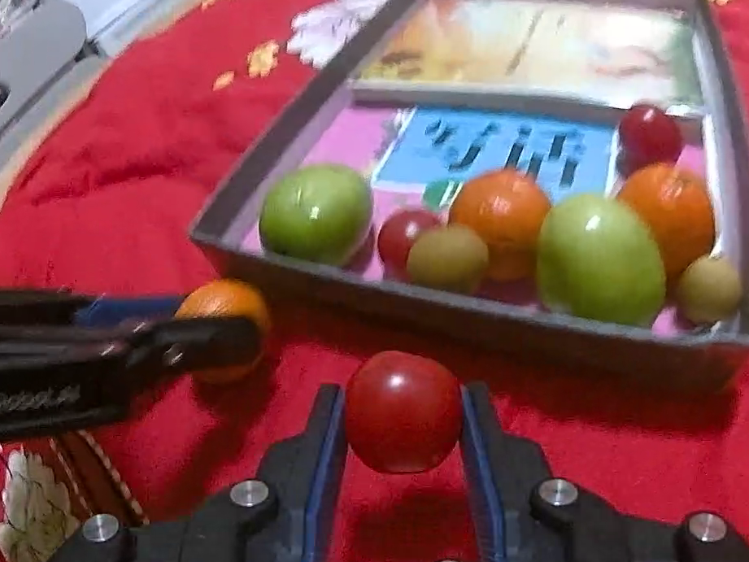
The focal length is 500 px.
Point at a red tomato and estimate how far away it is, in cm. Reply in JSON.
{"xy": [402, 411], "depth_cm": 10.5}
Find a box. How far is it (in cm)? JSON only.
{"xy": [477, 318], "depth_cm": 15.6}
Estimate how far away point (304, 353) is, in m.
0.20
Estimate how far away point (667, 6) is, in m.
0.29
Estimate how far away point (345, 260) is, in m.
0.20
